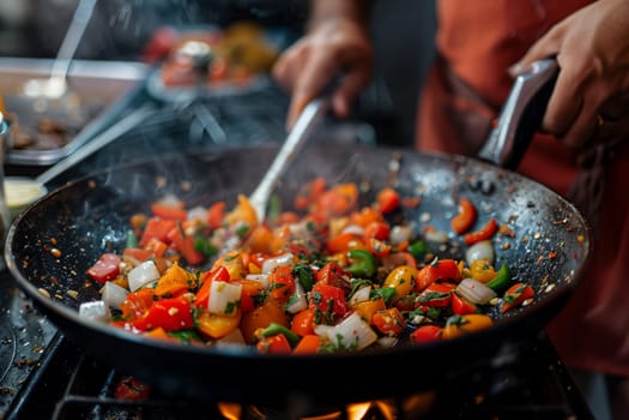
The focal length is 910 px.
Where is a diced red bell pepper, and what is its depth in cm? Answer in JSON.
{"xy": [167, 316], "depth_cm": 47.6}
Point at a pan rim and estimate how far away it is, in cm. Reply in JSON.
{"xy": [249, 352], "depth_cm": 40.3}
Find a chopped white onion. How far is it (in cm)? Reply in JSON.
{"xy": [350, 333], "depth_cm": 47.9}
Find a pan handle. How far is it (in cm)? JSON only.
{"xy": [521, 115], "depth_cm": 55.6}
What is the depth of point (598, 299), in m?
0.66
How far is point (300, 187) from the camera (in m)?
0.69
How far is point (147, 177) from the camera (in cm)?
64.5
